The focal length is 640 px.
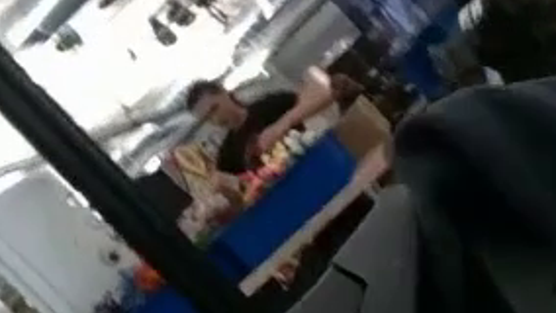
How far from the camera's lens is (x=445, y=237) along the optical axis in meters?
0.09

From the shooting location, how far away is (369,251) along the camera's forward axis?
0.08 m

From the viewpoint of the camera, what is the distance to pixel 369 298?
2.65 inches

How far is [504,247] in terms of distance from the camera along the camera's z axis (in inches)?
3.10

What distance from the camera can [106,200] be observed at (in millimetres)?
498

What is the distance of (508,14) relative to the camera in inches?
20.32

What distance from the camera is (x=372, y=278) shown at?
0.235 ft

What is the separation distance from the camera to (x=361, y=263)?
76 mm

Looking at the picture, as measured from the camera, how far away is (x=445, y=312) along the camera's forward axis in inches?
3.26
